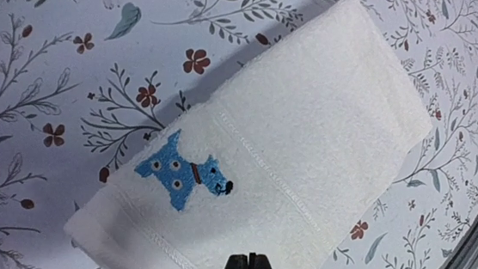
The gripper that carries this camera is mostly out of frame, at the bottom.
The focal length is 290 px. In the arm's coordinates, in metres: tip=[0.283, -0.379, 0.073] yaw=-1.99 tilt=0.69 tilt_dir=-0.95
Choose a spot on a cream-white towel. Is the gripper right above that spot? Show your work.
Cream-white towel: at (310, 132)
Going straight down, the gripper lands at: (209, 232)
Error right in the image: about 0.068 m
Error up in the image: about 0.053 m
Image right, in the arm's axes = (cos(yaw), sin(yaw)) = (cos(-1.99), sin(-1.99)) = (-0.407, -0.913)
Image up, in the arm's axes = (-sin(yaw), cos(yaw)) = (0.913, -0.407)
Move = error right * image right + error up * image up = 0.068 * (-0.407, -0.913) + 0.053 * (0.913, -0.407) = (0.021, -0.084) m
Target = tip + move = (0.283, -0.379) + (0.021, -0.084) = (0.304, -0.463) m
Distance to move = sqrt(0.021^2 + (-0.084)^2) = 0.087 m
Lined up (within 0.02 m)? 0.087 >= 0.02, so no
